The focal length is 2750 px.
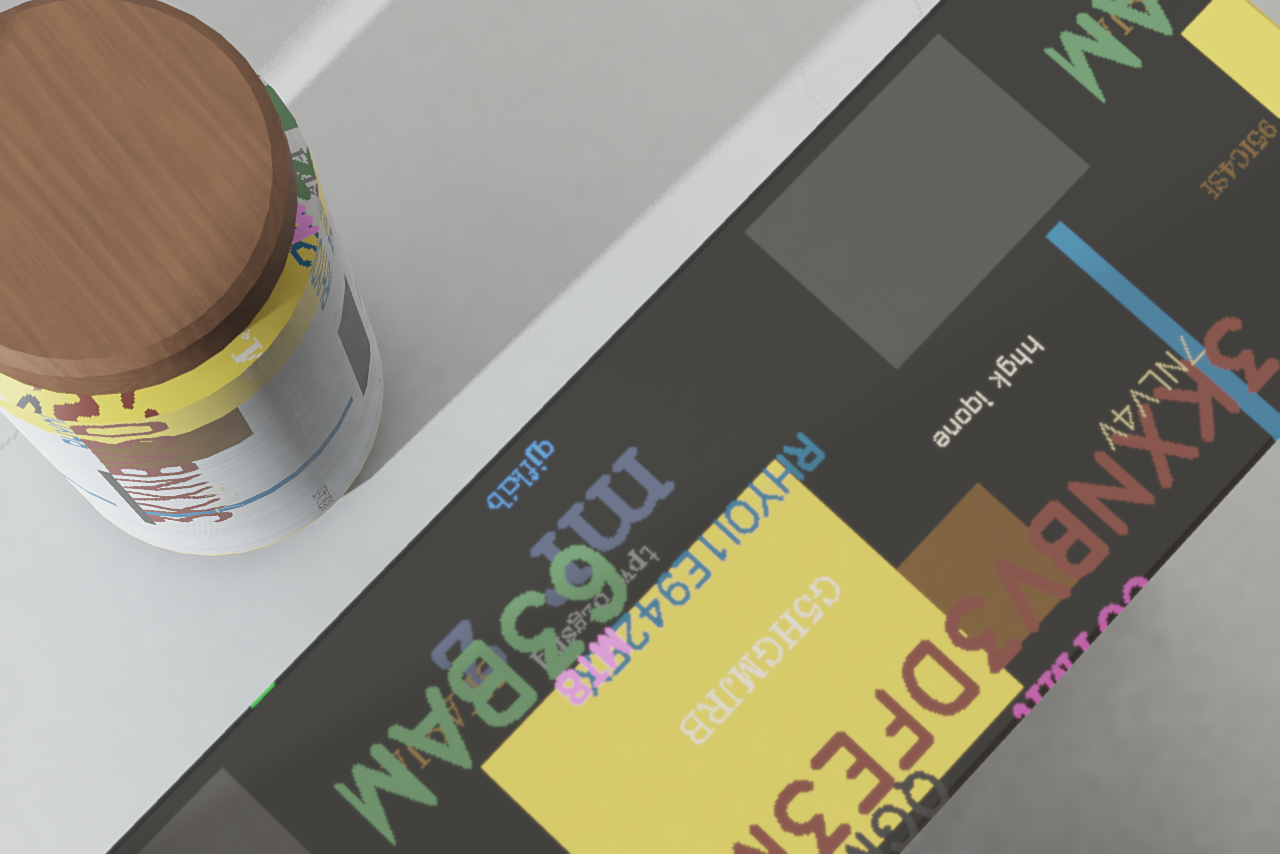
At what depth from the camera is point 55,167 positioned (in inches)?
15.26

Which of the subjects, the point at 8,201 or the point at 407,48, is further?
the point at 407,48

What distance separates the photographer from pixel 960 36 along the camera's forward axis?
31.0 centimetres

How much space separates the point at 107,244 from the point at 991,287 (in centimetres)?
14.0

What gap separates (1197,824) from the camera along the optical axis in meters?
0.50

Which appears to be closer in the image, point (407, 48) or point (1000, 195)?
point (1000, 195)

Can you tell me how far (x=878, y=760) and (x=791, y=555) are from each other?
0.02m

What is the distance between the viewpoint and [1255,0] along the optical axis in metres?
0.54

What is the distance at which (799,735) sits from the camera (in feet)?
0.96

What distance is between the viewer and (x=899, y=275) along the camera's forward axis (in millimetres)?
304

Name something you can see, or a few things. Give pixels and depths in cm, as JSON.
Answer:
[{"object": "jar", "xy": [173, 281], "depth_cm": 38.4}]

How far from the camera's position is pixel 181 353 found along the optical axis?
1.264 feet

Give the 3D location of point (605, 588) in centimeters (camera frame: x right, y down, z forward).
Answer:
(-0.4, 1.7, 29.6)

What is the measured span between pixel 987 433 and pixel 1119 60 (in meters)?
0.05

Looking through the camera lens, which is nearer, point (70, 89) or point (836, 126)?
point (836, 126)

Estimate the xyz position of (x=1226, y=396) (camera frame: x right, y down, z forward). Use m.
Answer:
(0.064, -0.003, 0.301)

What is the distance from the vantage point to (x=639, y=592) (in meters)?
0.30

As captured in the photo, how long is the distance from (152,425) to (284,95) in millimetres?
143
